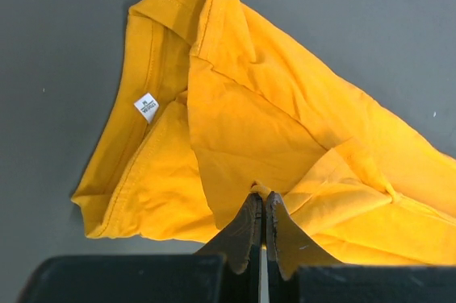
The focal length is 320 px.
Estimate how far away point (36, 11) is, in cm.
19.7
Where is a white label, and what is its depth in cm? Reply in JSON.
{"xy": [148, 105], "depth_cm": 22.3}
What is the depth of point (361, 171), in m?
0.31
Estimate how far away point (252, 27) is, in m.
0.25
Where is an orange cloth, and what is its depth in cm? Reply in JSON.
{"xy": [253, 110], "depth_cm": 26.2}
